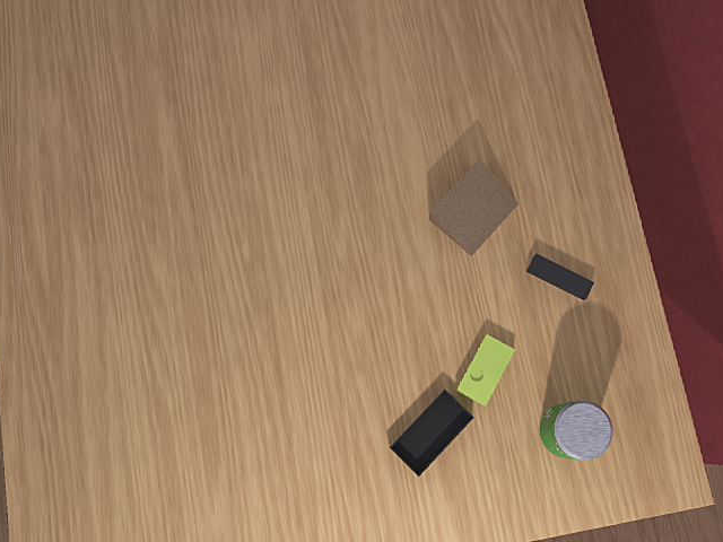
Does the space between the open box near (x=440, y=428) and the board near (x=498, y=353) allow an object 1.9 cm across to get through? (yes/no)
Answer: No
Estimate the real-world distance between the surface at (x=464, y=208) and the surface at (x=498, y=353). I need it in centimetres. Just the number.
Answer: 21.4
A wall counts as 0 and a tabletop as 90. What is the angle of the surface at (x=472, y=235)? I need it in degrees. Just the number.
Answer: 63
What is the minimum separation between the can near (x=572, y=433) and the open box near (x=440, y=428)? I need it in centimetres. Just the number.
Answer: 9.3
